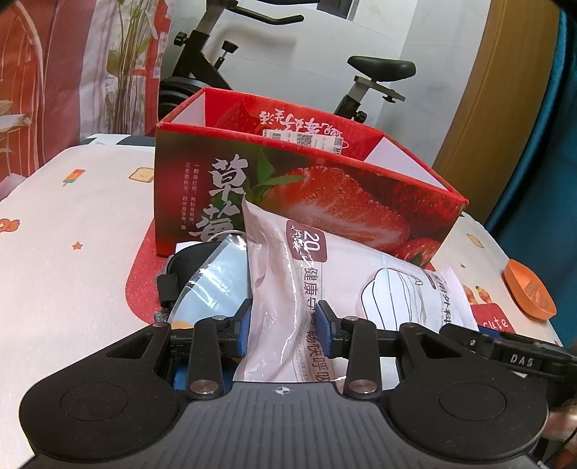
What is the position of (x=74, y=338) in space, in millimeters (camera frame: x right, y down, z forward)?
(-160, 73, 151)

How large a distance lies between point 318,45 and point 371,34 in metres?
0.257

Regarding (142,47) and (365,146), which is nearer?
(365,146)

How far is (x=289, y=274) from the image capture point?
0.158m

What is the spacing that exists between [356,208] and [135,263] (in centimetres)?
21.0

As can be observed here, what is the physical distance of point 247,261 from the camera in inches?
6.50

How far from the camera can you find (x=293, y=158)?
7.74 inches

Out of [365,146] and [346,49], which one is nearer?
[365,146]

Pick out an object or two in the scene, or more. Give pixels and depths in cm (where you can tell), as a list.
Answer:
- red strawberry box [324,188]: 21.6 cm
- clear plastic wrap [213,281]
- exercise bike [387,70]: 72.1 cm
- white cloth [72,235]: 22.5 cm
- orange dish [528,288]

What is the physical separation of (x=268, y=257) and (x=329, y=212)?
9.0 cm

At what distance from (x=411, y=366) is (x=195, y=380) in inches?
2.48

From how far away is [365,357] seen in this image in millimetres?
73

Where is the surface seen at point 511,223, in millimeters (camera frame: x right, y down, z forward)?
(609, -50, 524)

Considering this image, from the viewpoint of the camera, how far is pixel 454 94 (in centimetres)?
63.2

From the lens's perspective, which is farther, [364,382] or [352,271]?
[352,271]

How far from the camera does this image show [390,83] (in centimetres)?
104.8

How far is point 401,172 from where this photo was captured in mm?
352

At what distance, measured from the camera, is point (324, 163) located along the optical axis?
0.202 meters
